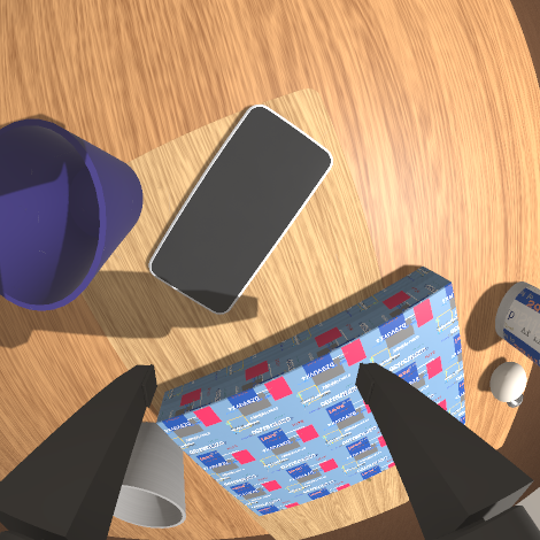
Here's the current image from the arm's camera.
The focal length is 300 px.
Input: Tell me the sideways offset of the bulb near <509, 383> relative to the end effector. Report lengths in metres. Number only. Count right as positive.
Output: +0.292
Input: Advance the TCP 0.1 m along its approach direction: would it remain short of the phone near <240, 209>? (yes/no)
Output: no
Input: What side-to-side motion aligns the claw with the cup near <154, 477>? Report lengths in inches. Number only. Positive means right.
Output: -3.1
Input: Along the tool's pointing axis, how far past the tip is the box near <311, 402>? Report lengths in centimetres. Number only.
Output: 5.0
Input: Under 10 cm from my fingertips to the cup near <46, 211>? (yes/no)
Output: no
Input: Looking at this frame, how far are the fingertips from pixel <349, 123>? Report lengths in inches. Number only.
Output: 7.1
